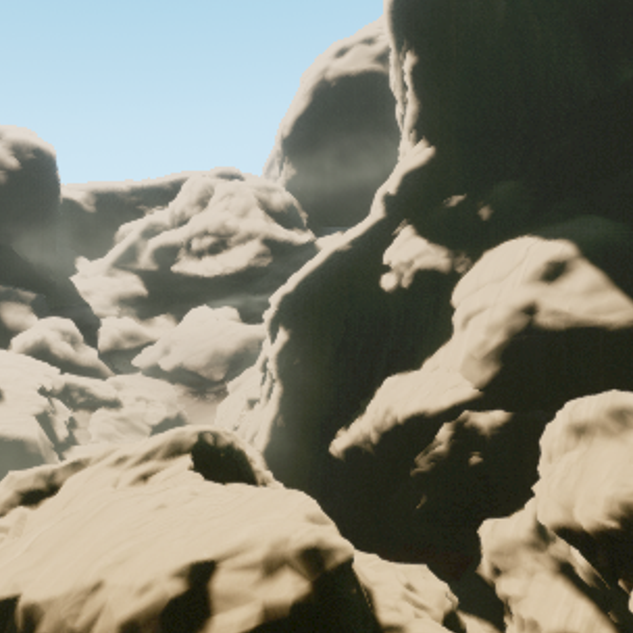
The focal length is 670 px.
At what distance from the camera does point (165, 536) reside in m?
12.0

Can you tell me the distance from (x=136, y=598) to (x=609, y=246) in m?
30.6

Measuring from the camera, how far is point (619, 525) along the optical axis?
2096 cm

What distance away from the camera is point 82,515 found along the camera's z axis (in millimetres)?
14483

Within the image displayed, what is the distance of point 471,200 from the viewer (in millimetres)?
42891

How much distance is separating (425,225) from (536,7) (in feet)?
40.7

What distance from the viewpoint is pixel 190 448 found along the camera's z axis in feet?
58.3

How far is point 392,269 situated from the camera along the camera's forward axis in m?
42.6

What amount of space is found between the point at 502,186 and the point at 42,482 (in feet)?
104

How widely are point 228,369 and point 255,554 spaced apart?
2722 inches

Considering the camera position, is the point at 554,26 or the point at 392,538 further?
the point at 554,26

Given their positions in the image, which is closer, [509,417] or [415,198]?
[509,417]

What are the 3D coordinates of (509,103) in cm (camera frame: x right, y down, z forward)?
(1103, -1195, 4483)

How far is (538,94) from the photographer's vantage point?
147 ft

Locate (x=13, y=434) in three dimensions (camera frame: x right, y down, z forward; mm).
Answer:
(-20750, 8061, 42687)

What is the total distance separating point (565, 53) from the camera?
4358 centimetres

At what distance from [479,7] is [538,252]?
1685cm

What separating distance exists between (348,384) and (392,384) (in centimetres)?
553

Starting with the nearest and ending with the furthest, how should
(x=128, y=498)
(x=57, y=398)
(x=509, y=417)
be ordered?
(x=128, y=498) → (x=509, y=417) → (x=57, y=398)

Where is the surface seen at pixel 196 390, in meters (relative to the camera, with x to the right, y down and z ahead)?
(-14.25, 9.04, 76.62)

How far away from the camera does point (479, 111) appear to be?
148 feet

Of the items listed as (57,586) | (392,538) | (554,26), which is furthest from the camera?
(554,26)

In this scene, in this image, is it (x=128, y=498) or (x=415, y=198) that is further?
(x=415, y=198)
